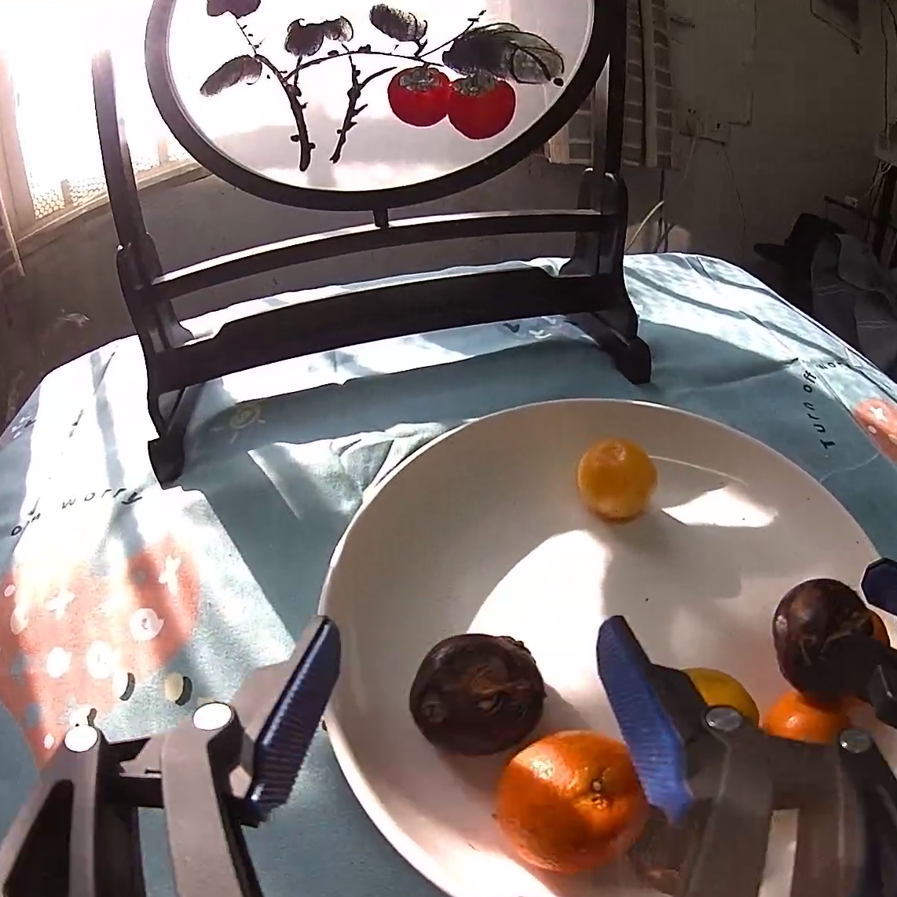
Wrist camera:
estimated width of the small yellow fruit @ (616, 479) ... 1.5 inches
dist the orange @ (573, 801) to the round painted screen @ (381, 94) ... 14.1 inches
